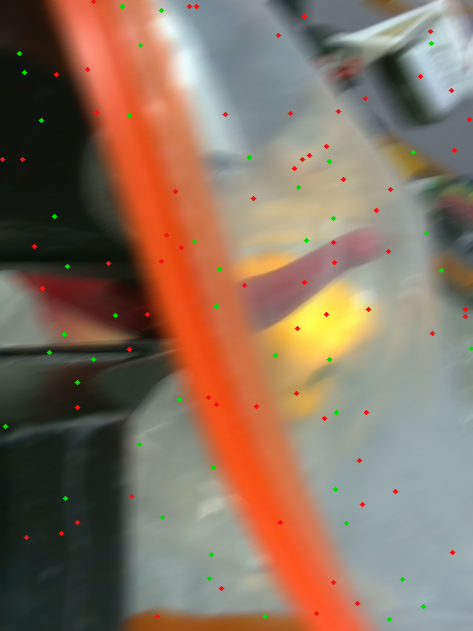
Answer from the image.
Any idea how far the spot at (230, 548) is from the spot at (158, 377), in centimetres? 16 cm
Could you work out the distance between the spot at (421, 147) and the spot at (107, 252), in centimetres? 52 cm
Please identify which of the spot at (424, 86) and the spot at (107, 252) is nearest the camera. the spot at (107, 252)
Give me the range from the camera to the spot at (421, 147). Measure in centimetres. 51 cm
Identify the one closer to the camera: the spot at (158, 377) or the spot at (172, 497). the spot at (158, 377)
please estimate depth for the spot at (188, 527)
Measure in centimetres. 22 cm
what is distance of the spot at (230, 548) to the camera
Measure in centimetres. 22 cm
